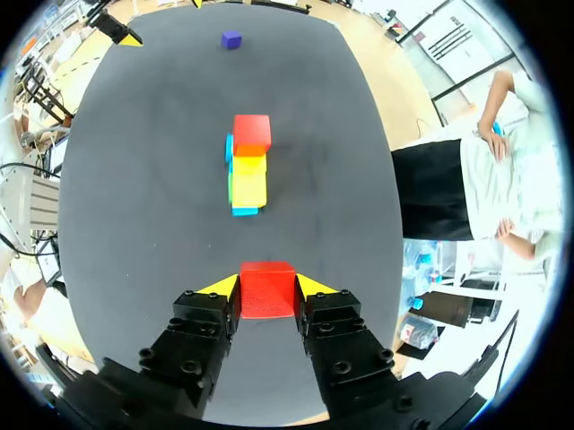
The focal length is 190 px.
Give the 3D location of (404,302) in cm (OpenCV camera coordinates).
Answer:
(74.6, 54.0, 80.0)

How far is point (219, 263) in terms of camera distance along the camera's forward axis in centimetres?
24.4

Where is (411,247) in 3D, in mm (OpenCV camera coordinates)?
(788, 226, 866)

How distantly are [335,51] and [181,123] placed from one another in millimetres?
437

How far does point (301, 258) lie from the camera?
0.275 metres

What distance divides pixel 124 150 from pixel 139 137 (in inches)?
1.29

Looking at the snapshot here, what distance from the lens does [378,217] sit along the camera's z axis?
0.325m

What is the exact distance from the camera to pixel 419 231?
549mm

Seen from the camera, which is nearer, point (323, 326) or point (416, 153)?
point (323, 326)

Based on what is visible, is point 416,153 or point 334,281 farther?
point 416,153

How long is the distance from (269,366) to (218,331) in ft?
0.945

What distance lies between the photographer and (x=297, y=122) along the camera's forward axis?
0.297 meters

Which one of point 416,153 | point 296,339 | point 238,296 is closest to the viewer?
point 238,296

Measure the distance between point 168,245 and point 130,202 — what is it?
0.086 metres

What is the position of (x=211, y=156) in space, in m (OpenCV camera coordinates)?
(-0.090, -0.075, 0.254)

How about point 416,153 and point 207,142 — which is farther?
point 416,153

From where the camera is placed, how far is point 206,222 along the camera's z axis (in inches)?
9.63

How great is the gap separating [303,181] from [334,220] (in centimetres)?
8.2

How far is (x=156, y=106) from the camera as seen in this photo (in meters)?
0.235

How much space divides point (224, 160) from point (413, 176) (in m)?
0.576

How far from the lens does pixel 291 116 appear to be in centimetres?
29.6

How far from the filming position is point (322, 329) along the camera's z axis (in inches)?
2.43

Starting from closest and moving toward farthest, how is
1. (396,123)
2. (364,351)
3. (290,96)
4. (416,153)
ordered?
(364,351)
(290,96)
(416,153)
(396,123)
